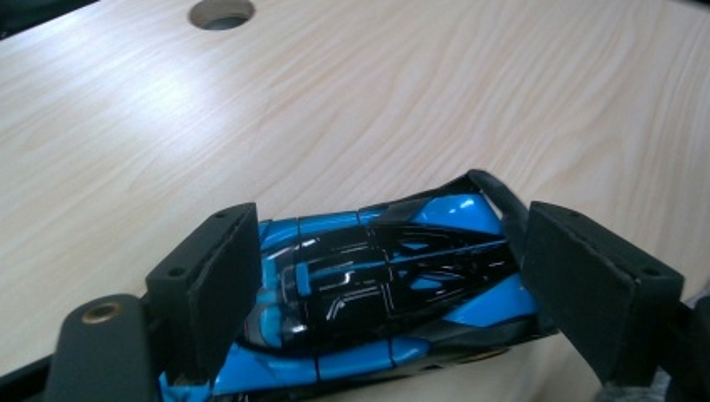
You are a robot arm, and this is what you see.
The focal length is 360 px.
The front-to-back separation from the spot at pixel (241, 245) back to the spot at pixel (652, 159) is 11 centimeters.
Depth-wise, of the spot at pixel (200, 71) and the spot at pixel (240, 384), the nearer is the spot at pixel (240, 384).
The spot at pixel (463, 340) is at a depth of 12 centimeters.
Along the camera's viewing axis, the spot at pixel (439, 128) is 21 centimeters out.
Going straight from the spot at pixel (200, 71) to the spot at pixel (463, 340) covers 22 centimeters.
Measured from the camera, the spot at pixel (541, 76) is 24 centimeters away.
